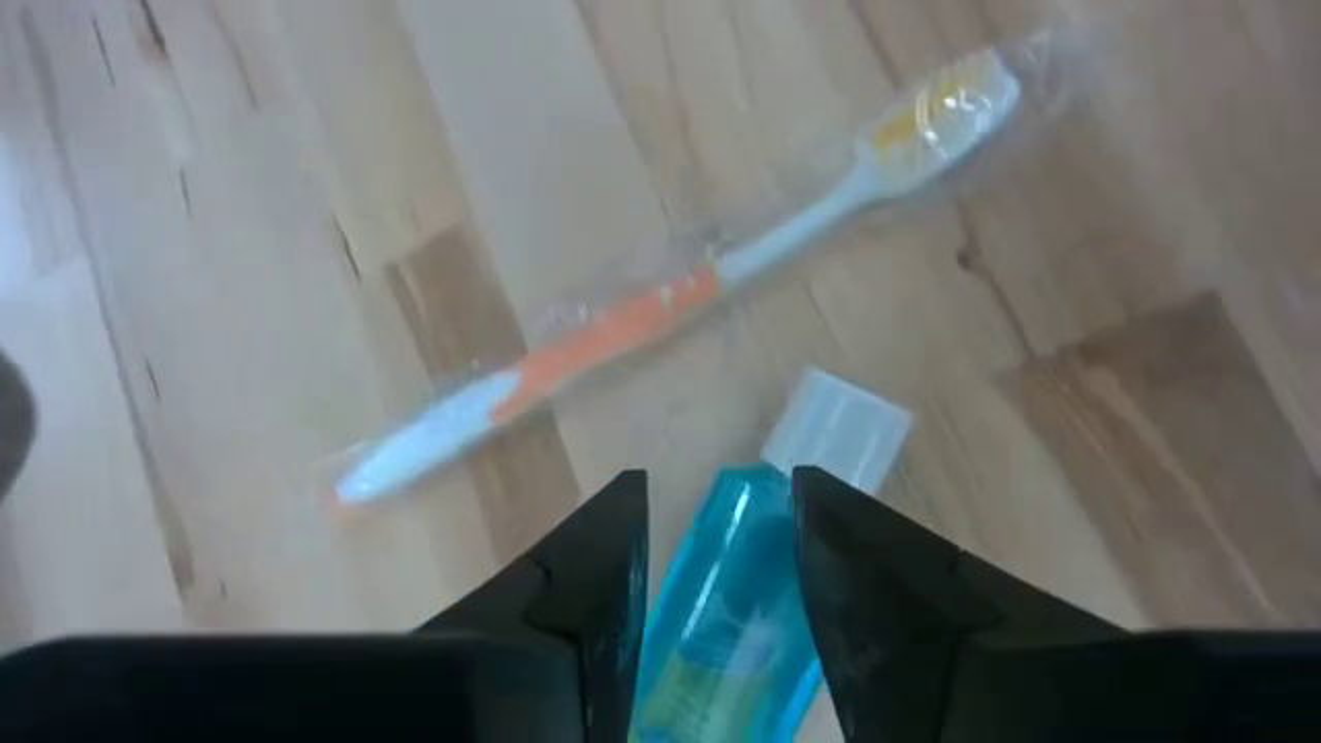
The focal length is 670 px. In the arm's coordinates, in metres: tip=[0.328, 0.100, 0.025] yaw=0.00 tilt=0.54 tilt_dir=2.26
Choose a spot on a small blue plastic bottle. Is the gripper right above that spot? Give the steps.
Small blue plastic bottle: at (727, 599)
Spot straight below the gripper: (758, 481)
Offset right in the image: about -0.006 m
Offset up in the image: about -0.022 m
Image right, in the arm's axes = (cos(yaw), sin(yaw)) = (cos(0.00), sin(0.00)) = (1.000, 0.000)
Image up, in the arm's axes = (-sin(yaw), cos(yaw)) = (0.000, 1.000)
Move = offset right * image right + offset up * image up = -0.006 * (1.000, 0.000) + (-0.022) * (0.000, 1.000) = (-0.006, -0.022) m
Target = tip + move = (0.328, 0.100) + (-0.006, -0.022) = (0.322, 0.078) m
Length of the move = sqrt((-0.006)^2 + (-0.022)^2) = 0.023 m
Lined up (within 0.02 m)? 0.023 >= 0.02, so no
